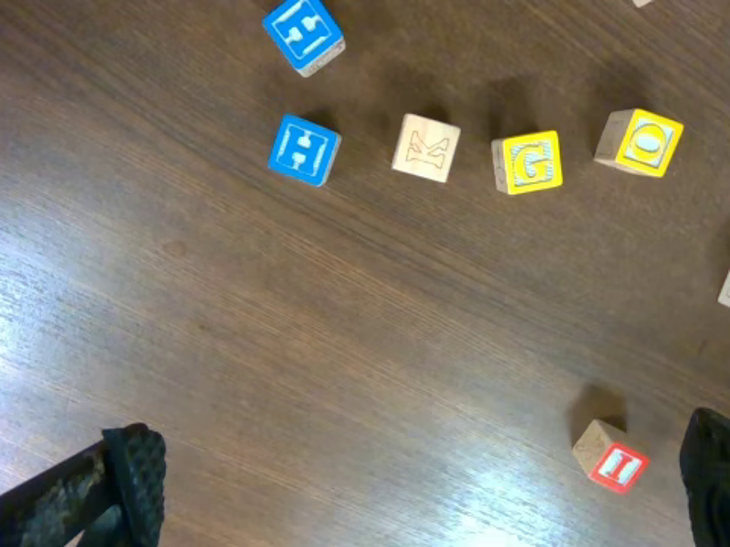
If the block located at [642, 135] should be pushed away from the blue-framed cube located at [307, 143], do the fingers go on its left or right side in the camera image? left
Suppose the image is cut in two down the middle and only the right piece is saved. Is the block located at [642, 135] in the saved piece? yes
